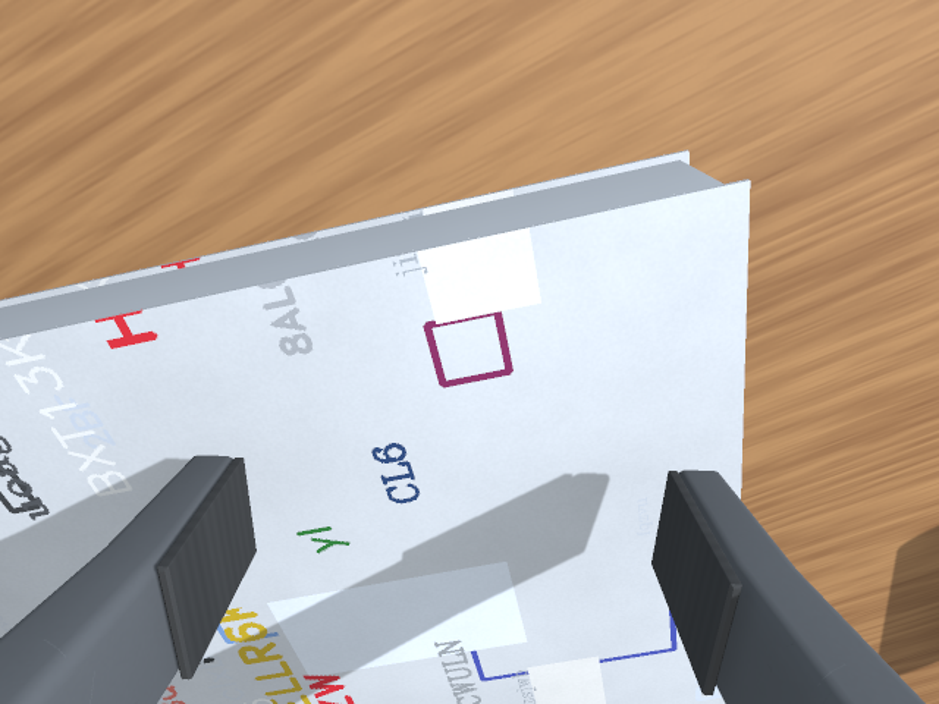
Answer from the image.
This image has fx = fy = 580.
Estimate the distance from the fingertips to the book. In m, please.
About 0.019 metres
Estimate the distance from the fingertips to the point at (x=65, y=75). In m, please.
About 0.114 metres
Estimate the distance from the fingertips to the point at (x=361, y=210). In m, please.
About 0.067 metres
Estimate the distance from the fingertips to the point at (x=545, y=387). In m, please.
About 0.031 metres
